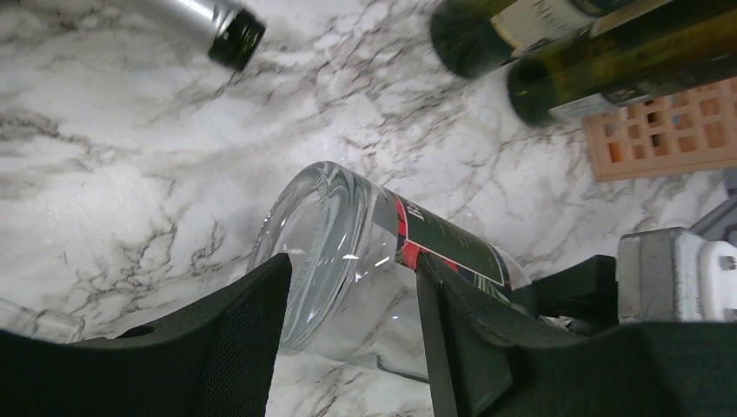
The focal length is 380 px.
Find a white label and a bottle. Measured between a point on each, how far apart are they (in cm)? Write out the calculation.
White label: pixel (589, 106), depth ≈ 30.8 cm
Bottle: pixel (656, 49), depth ≈ 24.9 cm
Offset across the image ≈ 2.4 cm
Depth offset = 30.8 − 24.9 = 5.9 cm
Total distance = √(offset across the image² + depth offset²) = √(2.4² + 5.9²) = 6.4 cm
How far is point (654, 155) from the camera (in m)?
0.364
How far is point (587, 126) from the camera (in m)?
0.409
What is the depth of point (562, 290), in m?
0.226
